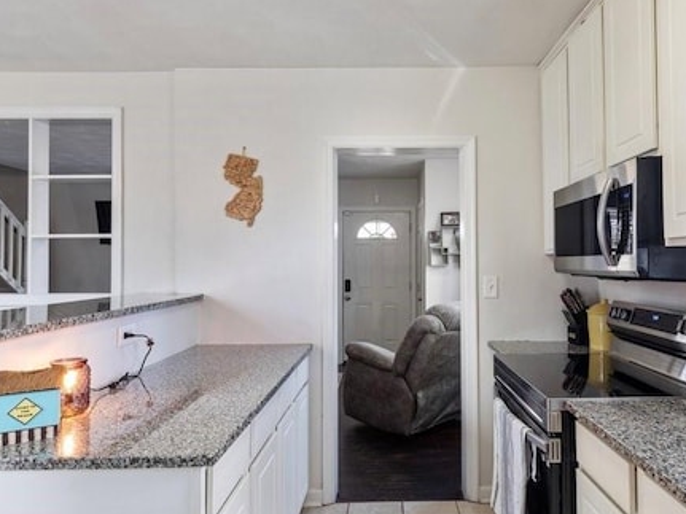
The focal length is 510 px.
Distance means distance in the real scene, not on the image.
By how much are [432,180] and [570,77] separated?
3194 millimetres

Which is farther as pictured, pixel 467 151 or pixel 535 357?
pixel 467 151

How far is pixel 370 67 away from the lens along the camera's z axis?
9.41 ft

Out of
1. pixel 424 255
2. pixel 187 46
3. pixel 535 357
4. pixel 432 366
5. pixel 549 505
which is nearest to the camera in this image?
pixel 549 505

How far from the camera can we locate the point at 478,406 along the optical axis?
2.70 m

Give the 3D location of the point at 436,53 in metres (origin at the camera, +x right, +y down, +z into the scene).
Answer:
(0.50, -1.06, 2.67)

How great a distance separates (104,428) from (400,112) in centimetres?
215

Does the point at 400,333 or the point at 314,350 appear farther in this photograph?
the point at 400,333

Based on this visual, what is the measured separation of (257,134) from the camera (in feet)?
9.59

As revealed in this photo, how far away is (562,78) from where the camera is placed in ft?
7.94

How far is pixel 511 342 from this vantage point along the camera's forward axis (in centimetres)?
268

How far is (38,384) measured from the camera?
1342mm

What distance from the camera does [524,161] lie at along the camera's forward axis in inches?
109

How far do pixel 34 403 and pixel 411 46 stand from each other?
2220 mm

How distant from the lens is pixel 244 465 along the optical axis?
152 cm

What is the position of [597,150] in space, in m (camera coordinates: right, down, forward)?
(1.05, -0.44, 2.02)

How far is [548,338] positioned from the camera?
271 cm

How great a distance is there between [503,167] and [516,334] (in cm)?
93

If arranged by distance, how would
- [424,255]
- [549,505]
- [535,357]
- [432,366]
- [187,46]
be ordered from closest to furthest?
[549,505], [535,357], [187,46], [432,366], [424,255]

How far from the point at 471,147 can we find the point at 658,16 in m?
1.27

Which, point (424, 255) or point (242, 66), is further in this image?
point (424, 255)

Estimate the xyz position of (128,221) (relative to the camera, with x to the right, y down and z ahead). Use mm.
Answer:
(-1216, -193, 3064)

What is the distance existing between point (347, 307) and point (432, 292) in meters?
1.53
